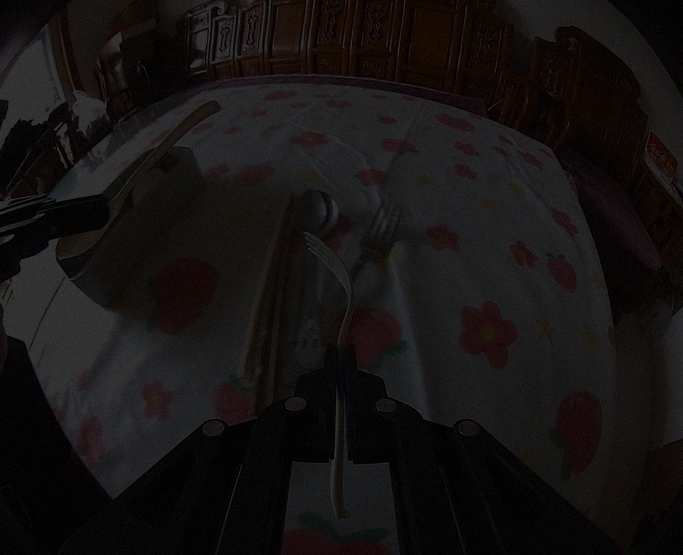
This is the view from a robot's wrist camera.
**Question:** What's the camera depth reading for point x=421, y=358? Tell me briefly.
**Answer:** Roughly 17.6 cm from the viewpoint.

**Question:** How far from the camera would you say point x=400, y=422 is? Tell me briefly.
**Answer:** Looks like 7.0 cm.

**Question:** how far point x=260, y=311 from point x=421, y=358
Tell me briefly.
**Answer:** Looks like 12.5 cm.

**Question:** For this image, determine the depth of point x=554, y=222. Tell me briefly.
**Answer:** Around 25.7 cm.

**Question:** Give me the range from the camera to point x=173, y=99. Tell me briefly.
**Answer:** 62.6 cm, roughly.

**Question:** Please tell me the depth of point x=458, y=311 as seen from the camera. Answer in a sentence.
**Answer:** The camera is 19.4 cm from point x=458, y=311.

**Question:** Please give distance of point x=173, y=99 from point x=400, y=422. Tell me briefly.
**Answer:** About 111.1 cm, straight-line.

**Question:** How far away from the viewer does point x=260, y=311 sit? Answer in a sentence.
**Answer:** Point x=260, y=311 sits about 19.5 cm away.

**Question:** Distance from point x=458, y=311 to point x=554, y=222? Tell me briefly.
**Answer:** About 22.8 cm, straight-line.

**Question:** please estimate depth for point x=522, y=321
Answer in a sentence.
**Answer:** The depth is 18.8 cm.

